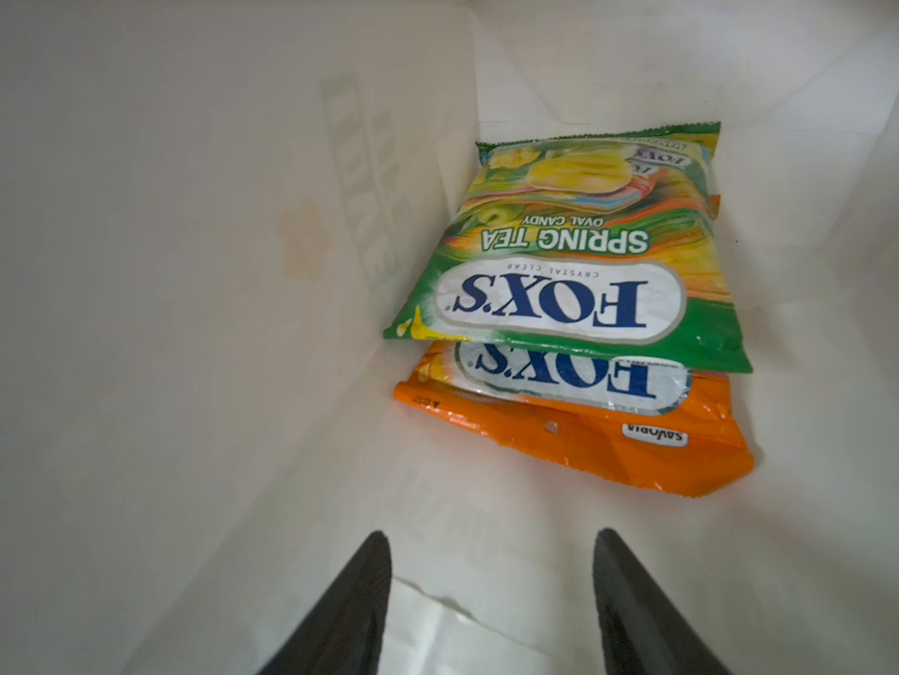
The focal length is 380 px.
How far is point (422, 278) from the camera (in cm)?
18.3
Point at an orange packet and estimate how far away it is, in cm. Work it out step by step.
Position in the image: (633, 420)
Edges: (408, 378), (744, 441)
Size in the image = √((744 − 408)² + (441 − 378)²) = 342 px
Physical size ≈ 14.0 cm
Depth = focal length × physical size / size in the image = 380 × 14.0 / 342 = 15.6 cm
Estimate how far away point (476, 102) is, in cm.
22.7
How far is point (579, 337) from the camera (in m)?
0.144
